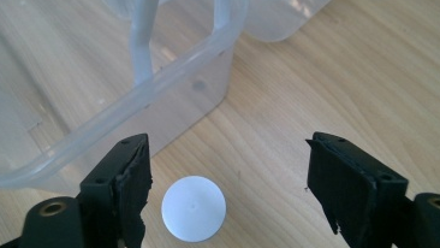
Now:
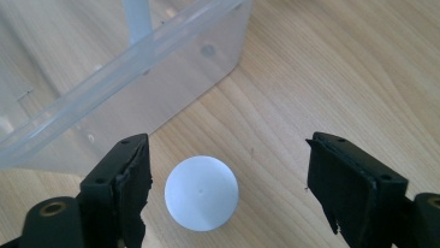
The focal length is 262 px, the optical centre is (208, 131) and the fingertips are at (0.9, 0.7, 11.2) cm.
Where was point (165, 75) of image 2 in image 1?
[162, 107]
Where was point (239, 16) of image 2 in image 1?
[225, 58]
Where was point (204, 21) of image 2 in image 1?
[196, 64]
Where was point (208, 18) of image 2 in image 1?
[199, 62]
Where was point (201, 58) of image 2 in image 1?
[193, 92]
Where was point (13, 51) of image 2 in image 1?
[25, 87]
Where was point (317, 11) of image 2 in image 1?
[292, 51]
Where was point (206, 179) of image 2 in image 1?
[197, 196]
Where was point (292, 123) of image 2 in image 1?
[274, 148]
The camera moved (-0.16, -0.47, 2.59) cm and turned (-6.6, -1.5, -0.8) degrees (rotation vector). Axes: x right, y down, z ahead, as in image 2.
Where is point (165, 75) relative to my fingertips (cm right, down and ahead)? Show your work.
Same point in image 1: (162, 107)
Lens distortion: small
With the camera's turn undone = (162, 107) rotated by (6.6, 1.5, 0.8) degrees = (169, 76)
Parallax in x = 169 − 165 = 4 px, too small to triangulate
Estimated depth ≈ 14.6 cm
Right of the camera = (x − centre x) × depth / focal length = (165 − 208) × 14.6 / 262 = -2.4 cm
Down from the camera = (y − centre y) × depth / focal length = (75 − 131) × 14.6 / 262 = -3.1 cm
Offset = (right, down, depth) − fingertips = (-2.4, -3.1, 14.6) − (0.9, 0.7, 11.2) = (-3.3, -3.8, 3.4) cm
If I closed now, would that point be between the fingertips? no
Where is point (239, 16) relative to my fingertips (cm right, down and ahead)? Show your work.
Same point in image 1: (225, 58)
Lens distortion: small
With the camera's turn undone = (225, 58) rotated by (6.6, 1.5, 0.8) degrees = (234, 24)
Parallax in y = 24 − 16 = 8 px, too small to triangulate
Estimated depth ≈ 15.3 cm
Right of the camera = (x − centre x) × depth / focal length = (239 − 208) × 15.3 / 262 = 1.8 cm
Down from the camera = (y − centre y) × depth / focal length = (16 − 131) × 15.3 / 262 = -6.7 cm
Offset = (right, down, depth) − fingertips = (1.8, -6.7, 15.3) − (0.9, 0.7, 11.2) = (0.9, -7.4, 4.1) cm
If I closed now, would that point be between the fingertips? no
